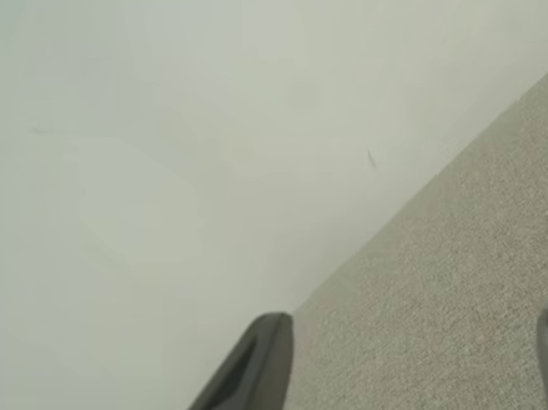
**Question:** What's the camera depth reading for the surface at 330,398? Roughly is fine.
**Answer:** 32 centimetres

**Question:** Estimate how far from the lens the surface at 442,9 is. Roughly is fine.
**Answer:** 53 centimetres

**Question:** Estimate, in the real 3D scene, the distance from the surface at 524,256 to the surface at 246,123. Roughly is fine.
**Answer:** 37 centimetres

**Question:** Quick one: depth of the surface at 283,106? Roughly is fine.
**Answer:** 58 centimetres

**Question:** between the surface at 246,123 and the surface at 200,327 which is further from camera
**Answer:** the surface at 200,327

**Question:** What's the range from the camera to the surface at 524,256? Roughly is fine.
**Answer:** 26 centimetres

**Question:** Determine whether the surface at 74,1 is positioned at a distance of less than 20 centimetres from the camera. True or false?
**Answer:** false

